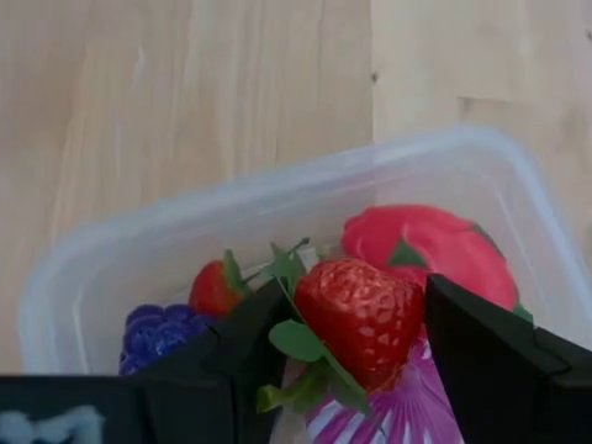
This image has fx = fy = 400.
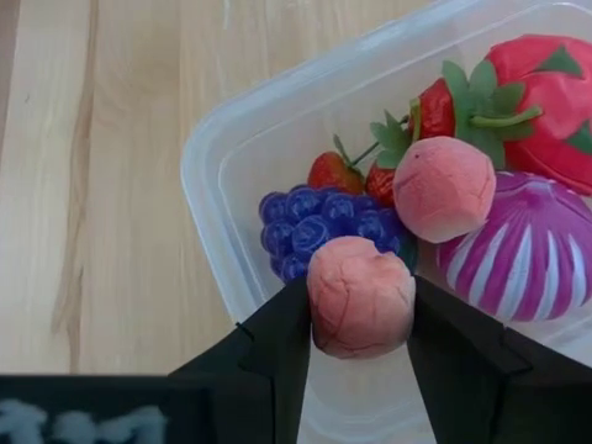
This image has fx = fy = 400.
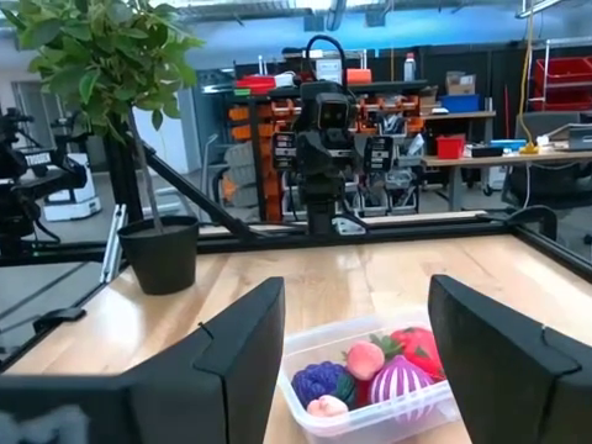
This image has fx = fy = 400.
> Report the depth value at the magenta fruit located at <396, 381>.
29.6 cm.
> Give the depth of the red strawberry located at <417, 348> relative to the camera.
33.8 cm.
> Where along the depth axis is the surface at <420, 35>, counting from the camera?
464.4 cm.
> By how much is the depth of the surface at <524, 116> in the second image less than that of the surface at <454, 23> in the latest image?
447.6 cm.
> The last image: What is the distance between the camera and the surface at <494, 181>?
427.7 cm.
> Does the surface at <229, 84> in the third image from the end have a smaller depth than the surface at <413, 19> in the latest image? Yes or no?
Yes.
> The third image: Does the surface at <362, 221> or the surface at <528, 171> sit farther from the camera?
The surface at <528, 171>.
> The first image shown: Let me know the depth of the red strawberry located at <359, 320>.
8.5 cm.
